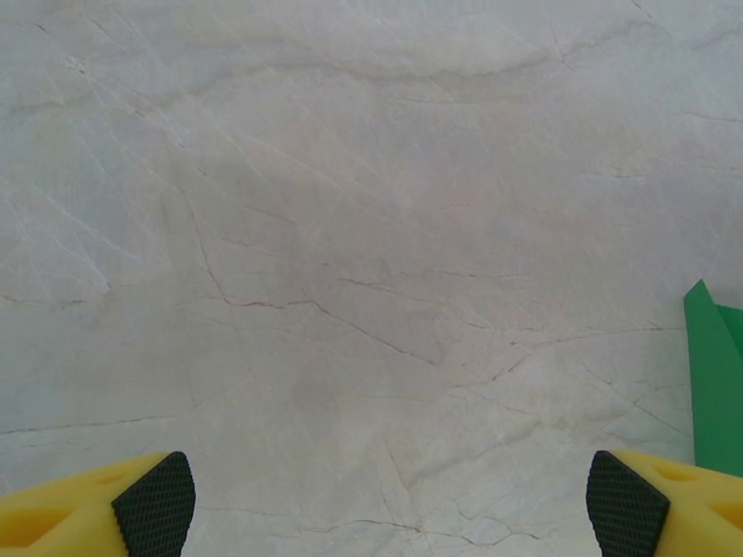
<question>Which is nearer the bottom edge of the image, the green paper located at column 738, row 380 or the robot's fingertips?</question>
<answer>The robot's fingertips are closer to the bottom edge than the green paper located at column 738, row 380.</answer>
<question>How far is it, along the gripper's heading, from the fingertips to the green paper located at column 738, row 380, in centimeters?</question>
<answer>Still 9.4 cm.</answer>
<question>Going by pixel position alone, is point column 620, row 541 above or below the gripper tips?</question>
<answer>Point column 620, row 541 appears below the gripper tips in the photo.</answer>
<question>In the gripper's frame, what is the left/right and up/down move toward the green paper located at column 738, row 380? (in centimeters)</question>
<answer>The gripper should go 14.7 cm right and 4.6 cm down.</answer>
